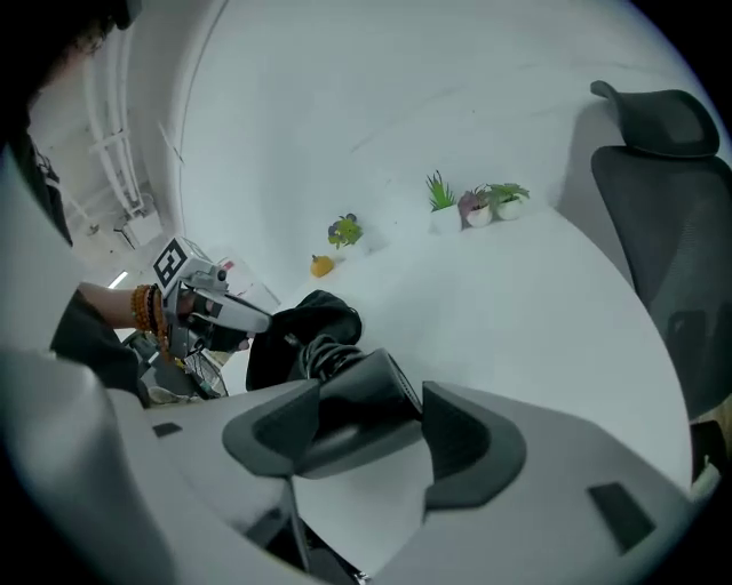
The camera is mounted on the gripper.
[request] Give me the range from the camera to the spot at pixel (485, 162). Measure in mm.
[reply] approximately 292 millimeters
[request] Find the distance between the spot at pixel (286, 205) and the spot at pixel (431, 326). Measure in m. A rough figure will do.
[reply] approximately 0.75 meters
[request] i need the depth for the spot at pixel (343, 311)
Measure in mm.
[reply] approximately 244 millimeters
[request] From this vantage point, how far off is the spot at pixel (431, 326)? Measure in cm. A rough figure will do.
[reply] approximately 21 centimeters
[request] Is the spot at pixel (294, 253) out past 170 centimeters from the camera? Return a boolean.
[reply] false
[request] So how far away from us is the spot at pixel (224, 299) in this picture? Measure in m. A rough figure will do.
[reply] approximately 0.18 meters
